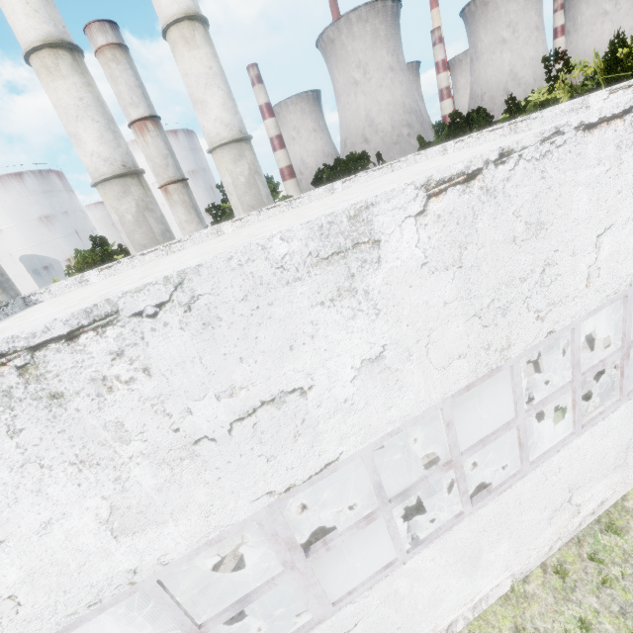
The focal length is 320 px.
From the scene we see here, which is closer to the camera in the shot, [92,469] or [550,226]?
[92,469]

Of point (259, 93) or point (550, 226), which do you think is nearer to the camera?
point (550, 226)

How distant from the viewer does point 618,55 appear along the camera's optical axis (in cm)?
1573

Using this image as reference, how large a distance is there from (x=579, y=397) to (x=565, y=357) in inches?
282

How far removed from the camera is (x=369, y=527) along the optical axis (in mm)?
8156

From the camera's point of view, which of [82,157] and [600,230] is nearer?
[600,230]

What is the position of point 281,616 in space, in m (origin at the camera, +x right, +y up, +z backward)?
(-0.78, -6.65, -7.01)

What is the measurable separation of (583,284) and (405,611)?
5927mm

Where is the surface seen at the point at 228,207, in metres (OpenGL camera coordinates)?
(-7.23, 9.03, -26.16)

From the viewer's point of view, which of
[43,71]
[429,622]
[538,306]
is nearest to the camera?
[538,306]

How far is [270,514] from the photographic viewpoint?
377cm

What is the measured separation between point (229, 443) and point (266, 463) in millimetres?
516

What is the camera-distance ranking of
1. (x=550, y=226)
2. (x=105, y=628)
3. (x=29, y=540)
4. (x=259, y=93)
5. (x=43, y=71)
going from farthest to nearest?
(x=259, y=93) > (x=43, y=71) > (x=105, y=628) > (x=550, y=226) > (x=29, y=540)

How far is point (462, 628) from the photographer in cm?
603

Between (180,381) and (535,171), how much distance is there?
15.3 feet

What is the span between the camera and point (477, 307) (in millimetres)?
4066

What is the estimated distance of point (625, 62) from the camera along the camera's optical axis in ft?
49.8

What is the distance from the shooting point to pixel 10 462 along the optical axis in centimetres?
263

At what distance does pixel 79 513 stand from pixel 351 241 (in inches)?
144

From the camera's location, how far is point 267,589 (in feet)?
13.3

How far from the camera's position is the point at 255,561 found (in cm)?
832

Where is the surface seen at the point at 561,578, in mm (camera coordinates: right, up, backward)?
(4810, -5140, -6219)

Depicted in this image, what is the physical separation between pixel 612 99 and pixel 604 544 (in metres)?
15.3
